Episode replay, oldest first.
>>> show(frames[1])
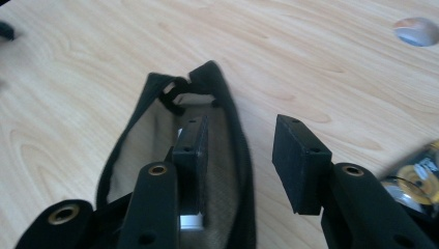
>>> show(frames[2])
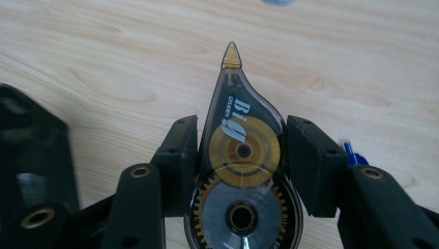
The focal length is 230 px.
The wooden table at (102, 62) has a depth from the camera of 21.9 centimeters.
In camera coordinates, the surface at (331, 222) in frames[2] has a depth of 15.2 centimeters.
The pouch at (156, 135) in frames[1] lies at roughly 23.8 centimeters from the camera.
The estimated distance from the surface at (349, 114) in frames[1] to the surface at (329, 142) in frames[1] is 4.0 centimeters.
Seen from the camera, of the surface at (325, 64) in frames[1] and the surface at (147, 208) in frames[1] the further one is the surface at (325, 64) in frames[1].
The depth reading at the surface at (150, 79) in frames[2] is 20.7 centimeters.
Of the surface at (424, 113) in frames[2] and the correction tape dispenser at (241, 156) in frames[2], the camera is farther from the surface at (424, 113) in frames[2].
